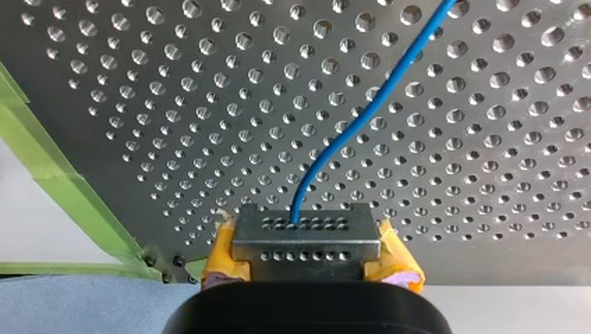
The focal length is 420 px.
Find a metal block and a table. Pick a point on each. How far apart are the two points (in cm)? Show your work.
Metal block: pixel (307, 235), depth ≈ 11.4 cm
Table: pixel (488, 173), depth ≈ 25.6 cm
Gap across the image ≈ 11.5 cm
Depth gap = 25.6 − 11.4 = 14.2 cm
Total distance = √(gap across the image² + depth gap²) = √(11.5² + 14.2²) = 18.3 cm
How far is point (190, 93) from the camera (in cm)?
24.2
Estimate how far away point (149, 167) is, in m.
0.30
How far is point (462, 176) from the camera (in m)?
0.26
